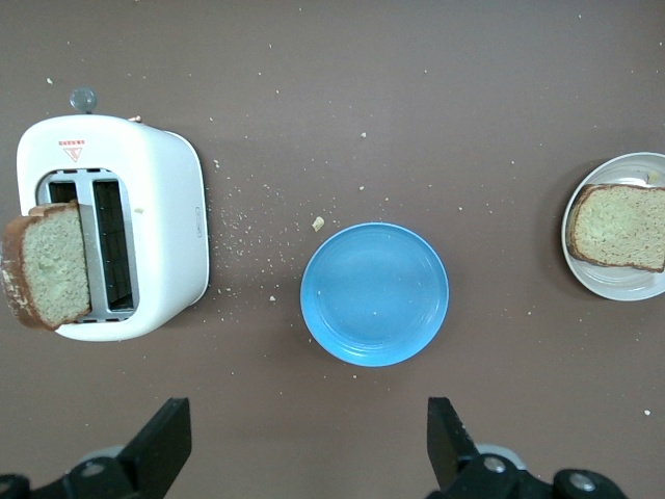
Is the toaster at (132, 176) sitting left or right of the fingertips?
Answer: Confirmed: left.
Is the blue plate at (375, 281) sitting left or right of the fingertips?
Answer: Confirmed: right.
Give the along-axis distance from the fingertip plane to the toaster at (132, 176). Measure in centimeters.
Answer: The toaster at (132, 176): 22.1 cm.
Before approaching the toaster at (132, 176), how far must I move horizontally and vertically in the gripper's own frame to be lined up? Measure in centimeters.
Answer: Shift 18.0 cm left and 11.6 cm up.
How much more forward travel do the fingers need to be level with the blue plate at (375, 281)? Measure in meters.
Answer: 0.388 m from the fingertips.
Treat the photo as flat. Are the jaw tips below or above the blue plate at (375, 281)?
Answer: In the photo, the jaw tips are below the blue plate at (375, 281).
